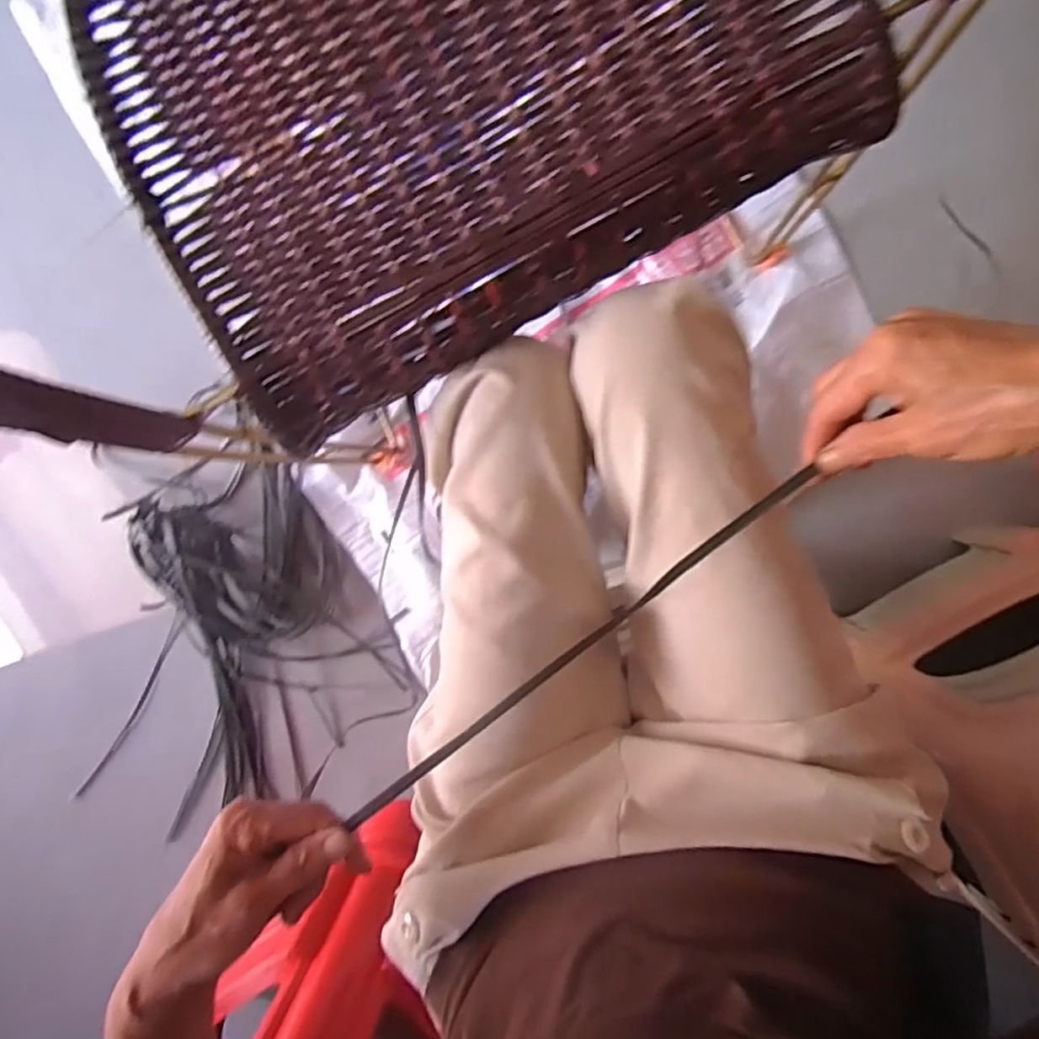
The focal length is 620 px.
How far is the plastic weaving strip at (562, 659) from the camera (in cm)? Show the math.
Endpoints: (344, 827), (816, 467)
Real size ≈ 30.8 cm
Size in the image = sqrt((816 - 344)^2 + (827 - 467)^2) = 594 px
Distance = focal length * real size / size in the image = 620 * 30.8 / 594 = 32.1 cm
